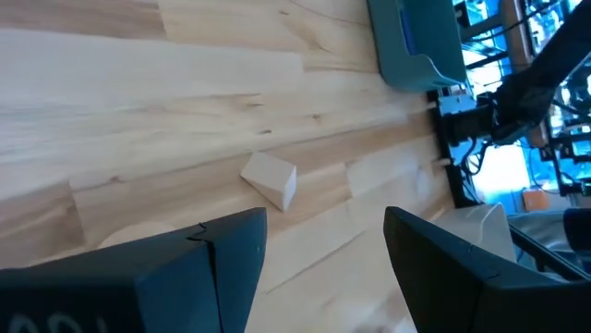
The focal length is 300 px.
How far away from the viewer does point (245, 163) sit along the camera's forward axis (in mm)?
262

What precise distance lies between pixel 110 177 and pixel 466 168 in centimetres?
56.1

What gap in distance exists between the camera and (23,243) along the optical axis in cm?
15.8

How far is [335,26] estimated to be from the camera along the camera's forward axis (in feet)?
1.26

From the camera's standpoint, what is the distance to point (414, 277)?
0.277 feet

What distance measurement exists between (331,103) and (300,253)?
0.580 feet

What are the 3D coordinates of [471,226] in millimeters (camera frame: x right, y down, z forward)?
(249, 81, 428)

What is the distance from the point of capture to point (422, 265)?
0.08 m

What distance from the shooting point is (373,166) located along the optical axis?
39.6 centimetres

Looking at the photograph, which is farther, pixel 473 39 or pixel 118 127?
pixel 473 39

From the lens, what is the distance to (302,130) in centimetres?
31.5

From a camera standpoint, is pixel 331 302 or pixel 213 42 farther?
pixel 331 302

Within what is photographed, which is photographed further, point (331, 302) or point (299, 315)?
point (331, 302)

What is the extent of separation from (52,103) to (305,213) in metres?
0.21

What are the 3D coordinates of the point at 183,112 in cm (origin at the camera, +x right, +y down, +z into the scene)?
(-8.9, -4.4, 23.0)

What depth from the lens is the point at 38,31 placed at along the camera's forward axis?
0.18m

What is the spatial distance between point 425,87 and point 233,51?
0.31 m
